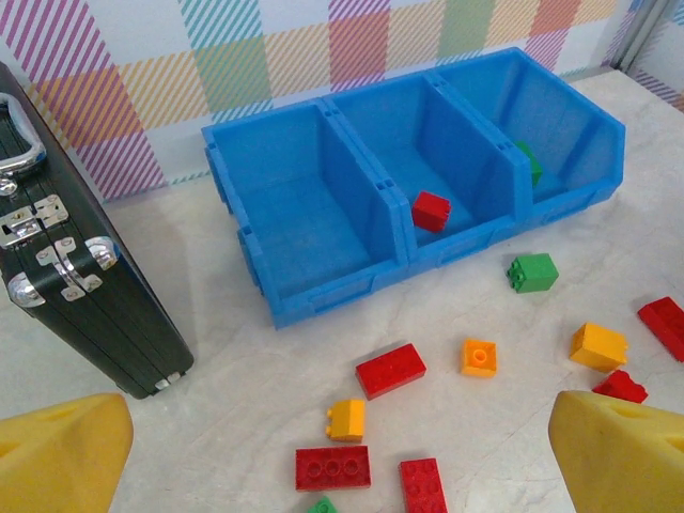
If a line-scan sensor read this frame column by column starting from the left edge, which would it capture first, the red lego at (381, 374) or the green brick at (532, 273)? Answer in JSON. -> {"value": "the red lego"}
If this photo were mirrored left-to-right, would the green brick at (532, 273) then appear to the left of the red lego at (381, 374)? Answer in JSON. -> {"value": "yes"}
In a top-bottom mirrored copy of this photo, which side shows the yellow brick at (600, 347), left or right? Answer in JSON. -> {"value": "right"}
